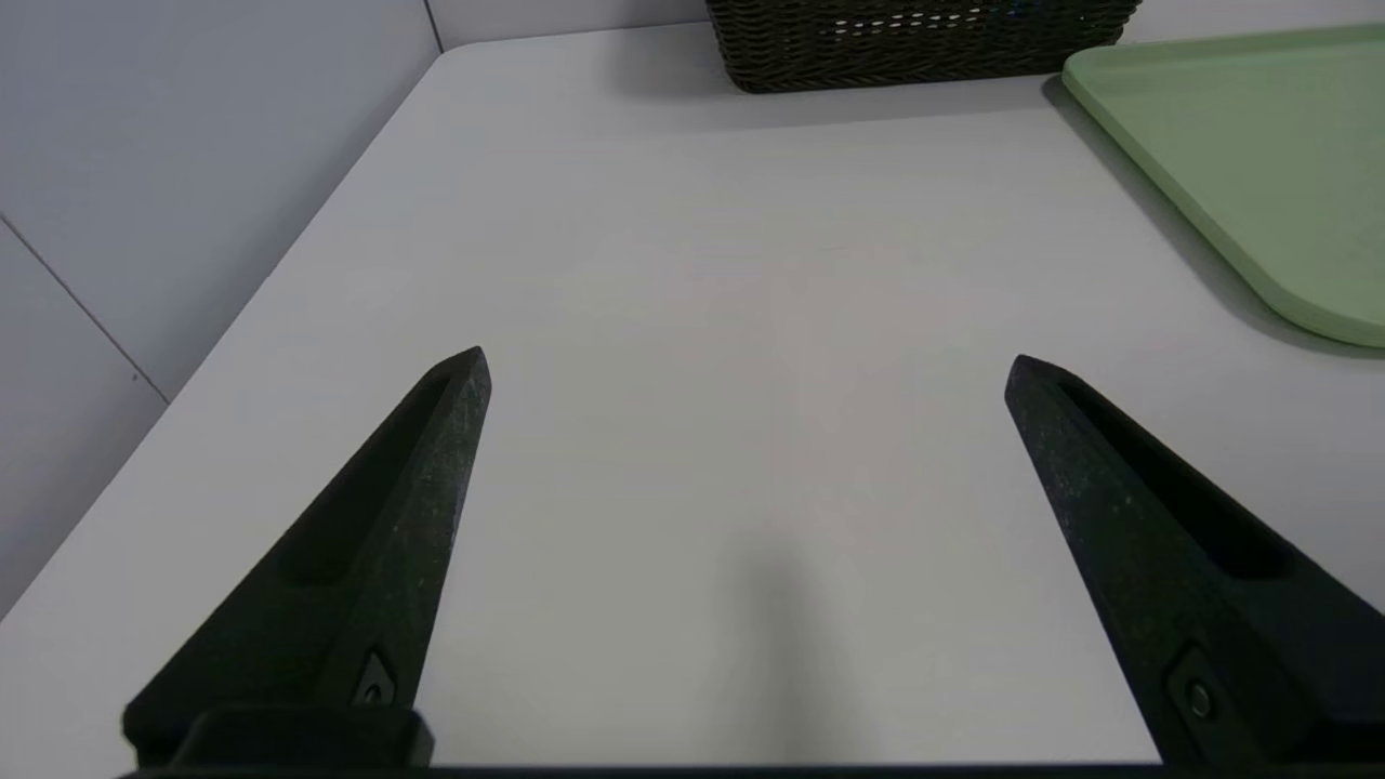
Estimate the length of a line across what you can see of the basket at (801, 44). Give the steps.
Physical span ≈ 22.2 cm
Edges: (720, 46), (1093, 46)
Apparent span = 1093 − 720 = 373 px
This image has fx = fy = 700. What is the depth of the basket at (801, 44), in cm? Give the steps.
Depth = focal length × physical span / apparent span = 700 × 22.2 / 373 = 41.7 cm
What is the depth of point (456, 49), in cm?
56.4
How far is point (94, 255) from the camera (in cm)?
26.4
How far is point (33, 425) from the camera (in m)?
0.239
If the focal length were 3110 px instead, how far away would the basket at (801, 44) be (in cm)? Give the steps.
Depth = focal length × physical span / apparent span = 3110 × 22.2 / 373 = 185.1 cm
